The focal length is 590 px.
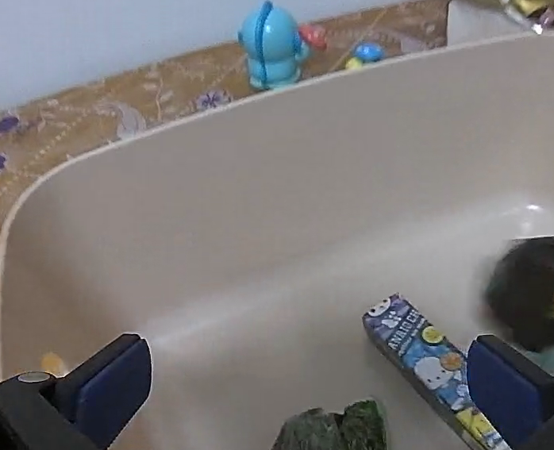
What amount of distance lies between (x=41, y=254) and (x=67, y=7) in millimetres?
318

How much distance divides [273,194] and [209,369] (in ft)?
0.30

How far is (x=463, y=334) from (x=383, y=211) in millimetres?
78

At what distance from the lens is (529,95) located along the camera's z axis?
0.29 metres

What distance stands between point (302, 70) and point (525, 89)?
0.739ft

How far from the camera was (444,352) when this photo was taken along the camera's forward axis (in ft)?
0.84

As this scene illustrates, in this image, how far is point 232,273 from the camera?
0.990 ft

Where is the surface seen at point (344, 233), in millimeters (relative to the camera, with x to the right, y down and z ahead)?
(35, 5, 313)

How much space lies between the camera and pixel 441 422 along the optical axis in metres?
0.26

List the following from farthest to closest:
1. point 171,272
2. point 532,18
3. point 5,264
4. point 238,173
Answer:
point 532,18 → point 171,272 → point 238,173 → point 5,264

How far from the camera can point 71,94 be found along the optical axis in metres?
0.49

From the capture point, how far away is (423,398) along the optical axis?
257 millimetres

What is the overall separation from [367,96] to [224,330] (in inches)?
5.47

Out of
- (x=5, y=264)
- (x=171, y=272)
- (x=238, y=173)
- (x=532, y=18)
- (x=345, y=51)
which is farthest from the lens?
(x=345, y=51)

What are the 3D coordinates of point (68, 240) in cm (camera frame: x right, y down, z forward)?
(-8.8, 0.7, 24.0)

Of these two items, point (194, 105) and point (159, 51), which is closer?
point (194, 105)

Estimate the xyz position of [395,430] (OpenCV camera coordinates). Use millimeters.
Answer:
(54, 95, 257)

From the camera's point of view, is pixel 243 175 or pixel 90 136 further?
pixel 90 136

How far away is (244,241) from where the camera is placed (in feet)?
0.95

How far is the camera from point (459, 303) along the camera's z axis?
11.86 inches

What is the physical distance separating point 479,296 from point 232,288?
0.433 ft

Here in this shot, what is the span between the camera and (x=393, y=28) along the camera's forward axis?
0.52 m

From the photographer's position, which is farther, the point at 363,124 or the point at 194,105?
the point at 194,105
